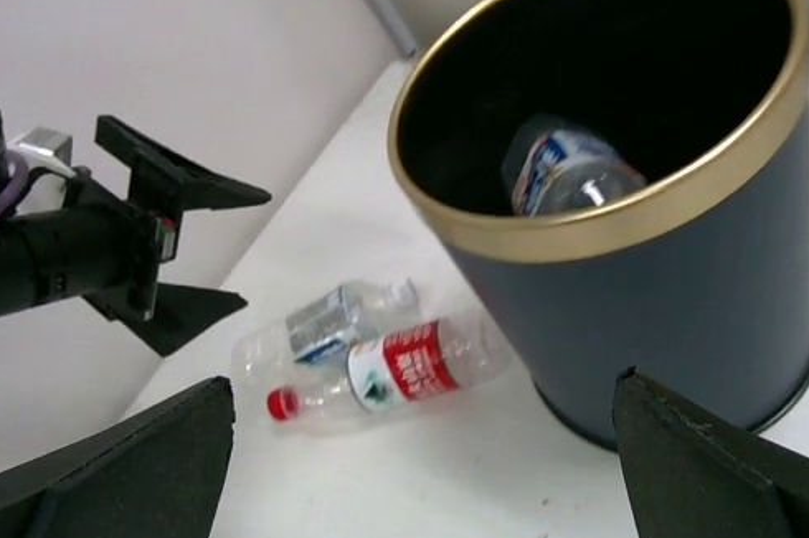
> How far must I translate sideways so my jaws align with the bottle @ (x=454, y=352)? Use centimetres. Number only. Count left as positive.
-1.4
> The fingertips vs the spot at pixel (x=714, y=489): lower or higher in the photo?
higher
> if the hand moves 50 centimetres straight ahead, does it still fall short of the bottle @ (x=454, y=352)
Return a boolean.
false
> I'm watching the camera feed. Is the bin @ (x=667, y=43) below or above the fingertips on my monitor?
above
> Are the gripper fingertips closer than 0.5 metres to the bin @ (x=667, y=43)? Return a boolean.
true
